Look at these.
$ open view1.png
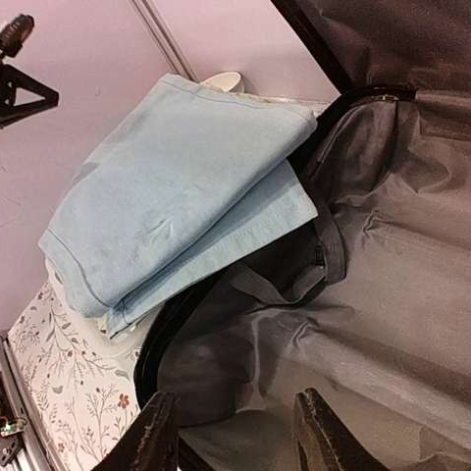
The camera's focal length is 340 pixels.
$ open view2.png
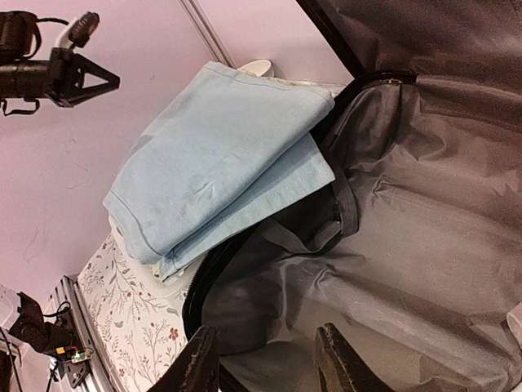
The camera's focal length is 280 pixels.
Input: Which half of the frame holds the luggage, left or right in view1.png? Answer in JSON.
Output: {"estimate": "right"}
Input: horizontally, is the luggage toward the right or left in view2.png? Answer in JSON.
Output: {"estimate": "right"}
